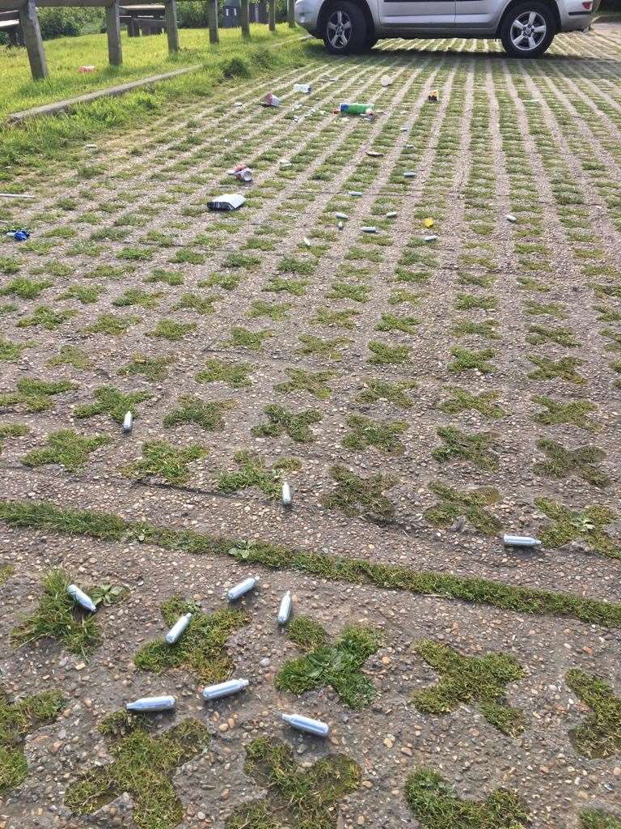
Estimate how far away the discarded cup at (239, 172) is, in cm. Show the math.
Edges: (226, 173), (252, 173)
Physical size ≈ 27.8 cm
Size in pixels = 252 - 226 = 26 px
Focal length ≈ 700 px
Distance from the camera = focal length * physical size / size in pixels = 700 * 27.8 / 26 = 748.5 cm
